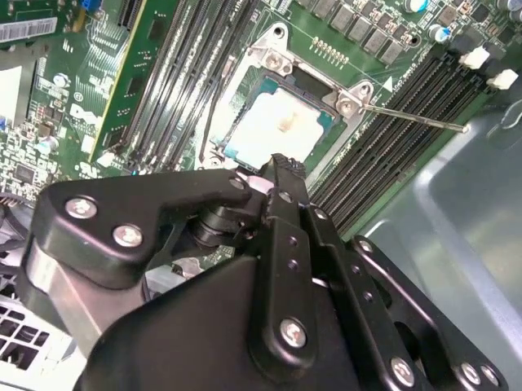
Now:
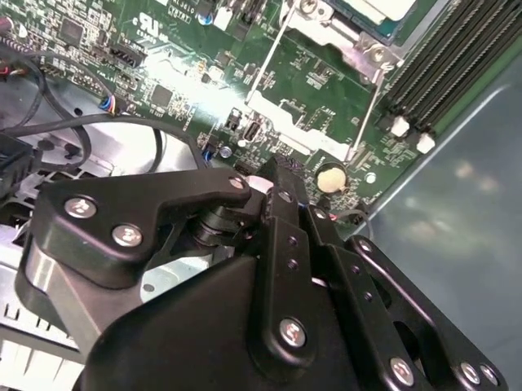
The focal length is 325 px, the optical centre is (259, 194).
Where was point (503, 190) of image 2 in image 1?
hidden
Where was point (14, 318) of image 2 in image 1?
out of view
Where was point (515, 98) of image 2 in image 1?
[388, 235]
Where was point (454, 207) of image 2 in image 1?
hidden
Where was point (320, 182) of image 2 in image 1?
hidden
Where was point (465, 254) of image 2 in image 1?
hidden
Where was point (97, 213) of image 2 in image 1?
on the gripper
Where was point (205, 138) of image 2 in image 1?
hidden
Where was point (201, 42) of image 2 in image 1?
hidden
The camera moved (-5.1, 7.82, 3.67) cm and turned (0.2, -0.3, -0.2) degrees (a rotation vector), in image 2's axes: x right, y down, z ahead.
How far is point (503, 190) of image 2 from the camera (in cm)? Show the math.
In image 1: hidden, so can't triangulate
Estimated depth ≈ 18.5 cm
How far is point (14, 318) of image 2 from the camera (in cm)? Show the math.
In image 1: out of view, so can't triangulate
Estimated depth ≈ 19.5 cm
